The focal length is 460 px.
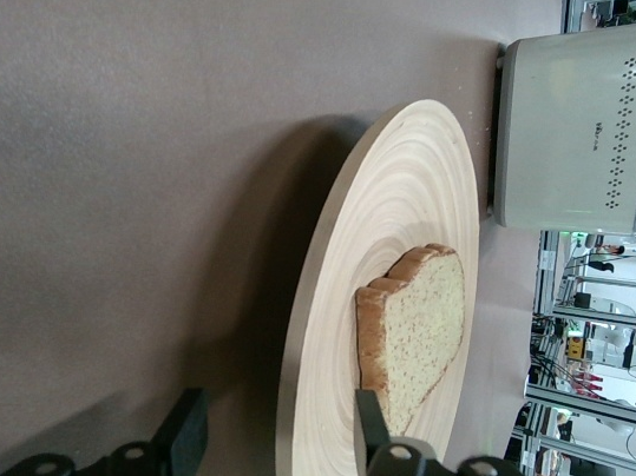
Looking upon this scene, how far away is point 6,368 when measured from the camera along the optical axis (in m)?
0.123

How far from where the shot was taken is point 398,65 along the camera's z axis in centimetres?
33.3

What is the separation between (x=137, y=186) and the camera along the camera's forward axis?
0.155m

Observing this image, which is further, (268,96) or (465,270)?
(465,270)

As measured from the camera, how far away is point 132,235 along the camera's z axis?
0.507 ft

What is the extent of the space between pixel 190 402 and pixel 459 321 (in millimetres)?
283

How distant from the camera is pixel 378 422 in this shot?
0.134 m

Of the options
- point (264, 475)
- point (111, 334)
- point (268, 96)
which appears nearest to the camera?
point (111, 334)

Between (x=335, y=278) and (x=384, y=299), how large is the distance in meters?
0.044

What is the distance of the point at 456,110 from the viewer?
467 mm

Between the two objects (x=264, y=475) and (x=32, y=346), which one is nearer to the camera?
(x=32, y=346)

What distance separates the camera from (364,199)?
0.242m

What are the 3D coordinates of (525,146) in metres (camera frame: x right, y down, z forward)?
(0.263, -0.115, 0.588)

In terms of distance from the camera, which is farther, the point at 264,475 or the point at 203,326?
the point at 264,475

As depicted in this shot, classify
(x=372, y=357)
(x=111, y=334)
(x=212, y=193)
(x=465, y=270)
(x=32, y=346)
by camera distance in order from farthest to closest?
(x=465, y=270), (x=372, y=357), (x=212, y=193), (x=111, y=334), (x=32, y=346)

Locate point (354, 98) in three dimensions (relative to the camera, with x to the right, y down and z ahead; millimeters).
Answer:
(22, -84, 281)

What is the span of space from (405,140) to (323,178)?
0.165 ft

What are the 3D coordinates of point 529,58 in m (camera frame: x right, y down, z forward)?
(0.260, -0.221, 0.575)

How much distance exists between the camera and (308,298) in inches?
6.70

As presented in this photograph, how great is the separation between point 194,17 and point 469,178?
10.10 inches

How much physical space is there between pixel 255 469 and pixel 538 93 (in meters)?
0.545

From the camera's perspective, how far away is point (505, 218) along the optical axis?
2.062 feet

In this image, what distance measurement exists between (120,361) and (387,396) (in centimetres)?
17.7
